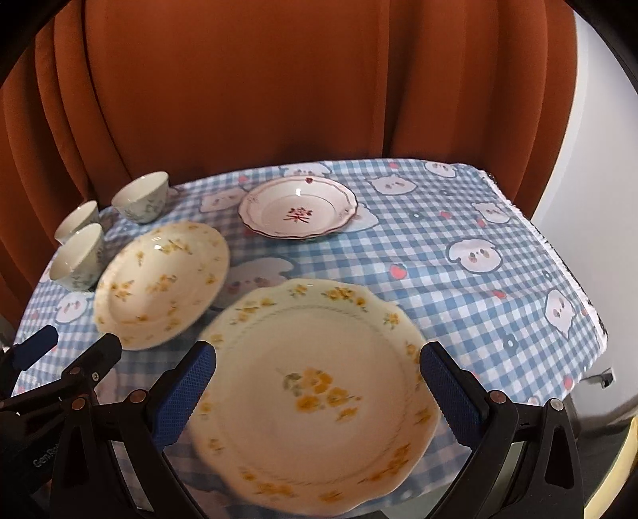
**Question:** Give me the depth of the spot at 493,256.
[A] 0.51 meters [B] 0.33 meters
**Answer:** B

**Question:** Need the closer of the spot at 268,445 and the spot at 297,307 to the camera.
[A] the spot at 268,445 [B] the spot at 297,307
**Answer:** A

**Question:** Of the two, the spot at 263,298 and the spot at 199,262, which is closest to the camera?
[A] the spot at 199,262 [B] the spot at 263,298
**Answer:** B

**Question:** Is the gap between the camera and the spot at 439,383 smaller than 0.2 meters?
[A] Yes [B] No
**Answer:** A

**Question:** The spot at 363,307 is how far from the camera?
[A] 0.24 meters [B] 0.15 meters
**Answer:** A

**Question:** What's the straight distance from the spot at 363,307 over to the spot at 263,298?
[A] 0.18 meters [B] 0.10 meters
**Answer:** B

